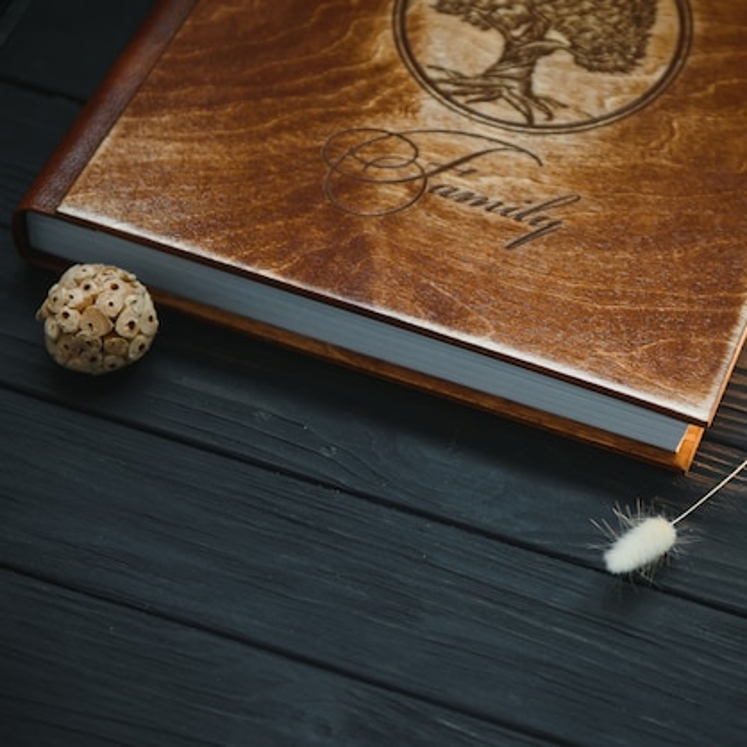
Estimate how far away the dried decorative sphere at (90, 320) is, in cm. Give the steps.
Edge pixels: (37, 319), (158, 319)
Actual size ≈ 4.1 cm
Size in pixels = 158 - 37 = 121 px
Focal length ≈ 2690 px
Distance = focal length × actual size / size in pixels = 2690 × 4.1 / 121 = 91.1 cm
